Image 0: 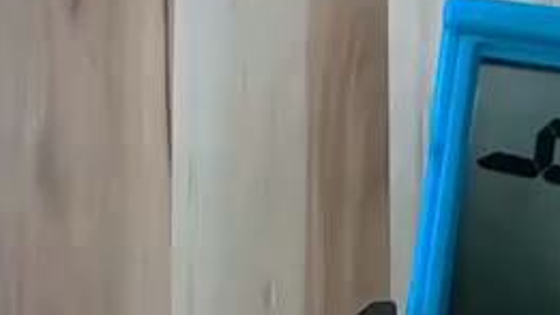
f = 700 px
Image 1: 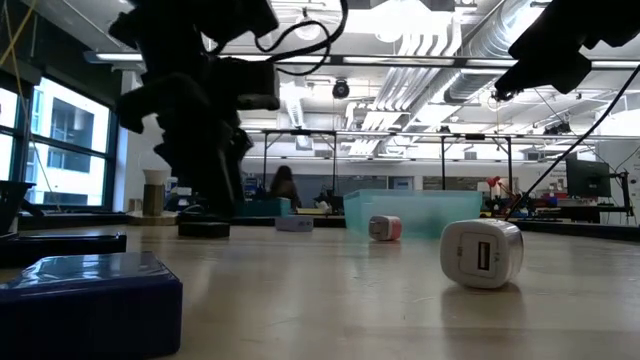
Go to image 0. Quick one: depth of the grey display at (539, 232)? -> It's 0.090 meters away.
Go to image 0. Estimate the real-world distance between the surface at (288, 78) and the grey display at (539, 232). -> About 0.070 meters.
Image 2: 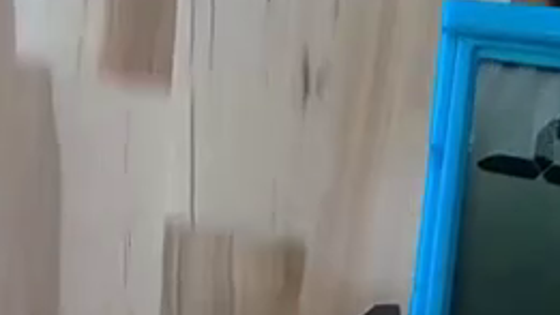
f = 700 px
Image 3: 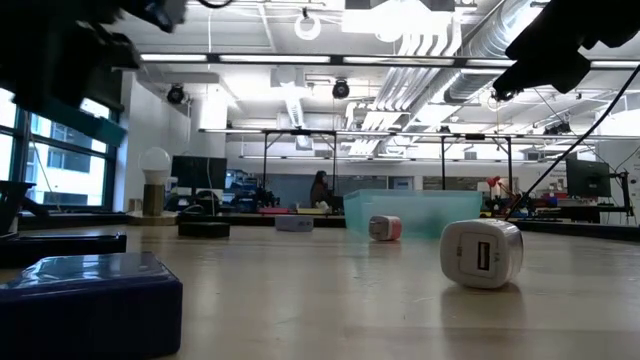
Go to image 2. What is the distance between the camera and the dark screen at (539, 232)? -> Estimated at 0.089 meters.
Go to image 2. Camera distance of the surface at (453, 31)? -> It's about 0.093 meters away.
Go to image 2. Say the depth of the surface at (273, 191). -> Somewhere near 0.211 meters.
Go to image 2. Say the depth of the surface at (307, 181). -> I'd say 0.207 meters.
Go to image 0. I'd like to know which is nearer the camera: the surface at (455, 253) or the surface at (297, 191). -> The surface at (455, 253) is the nearer one.
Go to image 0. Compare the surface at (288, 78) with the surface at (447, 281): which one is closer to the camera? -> The surface at (447, 281), it seems.
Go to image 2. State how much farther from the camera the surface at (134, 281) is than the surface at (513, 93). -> Estimated 0.139 meters.
